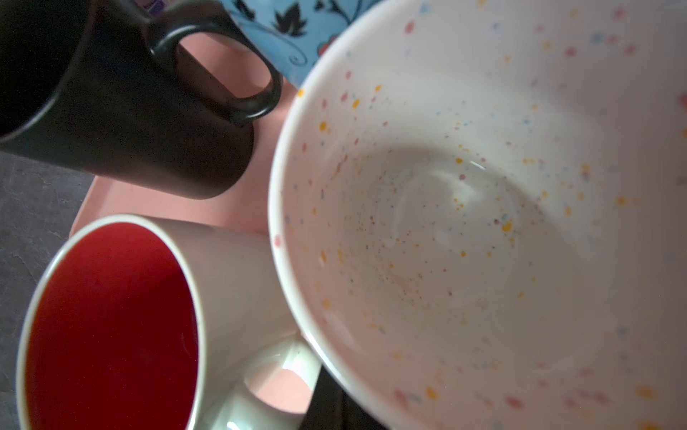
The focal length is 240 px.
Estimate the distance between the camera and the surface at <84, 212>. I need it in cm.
20.0 centimeters
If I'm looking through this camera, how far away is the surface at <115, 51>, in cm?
9.1 centimeters
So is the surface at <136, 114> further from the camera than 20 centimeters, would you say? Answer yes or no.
no
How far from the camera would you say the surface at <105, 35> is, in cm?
8.8 centimeters
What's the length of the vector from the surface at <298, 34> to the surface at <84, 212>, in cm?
24.5 centimeters
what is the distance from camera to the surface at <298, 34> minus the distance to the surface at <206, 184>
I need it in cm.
-9.3 centimeters
